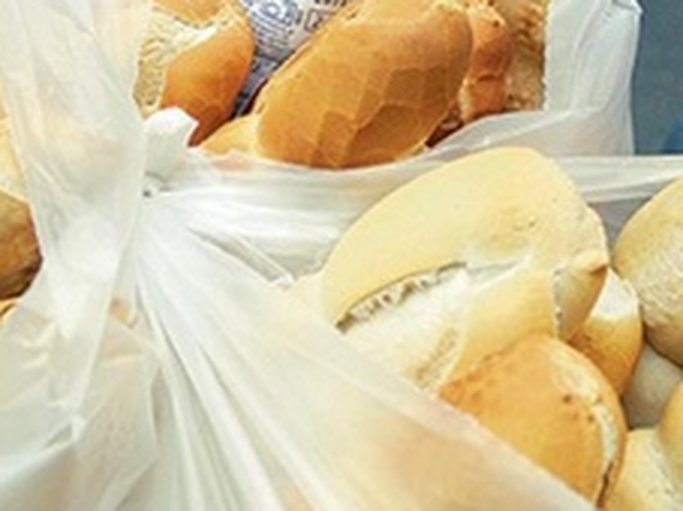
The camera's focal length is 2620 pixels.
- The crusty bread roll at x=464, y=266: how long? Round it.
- about 11 centimeters
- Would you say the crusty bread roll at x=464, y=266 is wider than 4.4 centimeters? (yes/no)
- yes
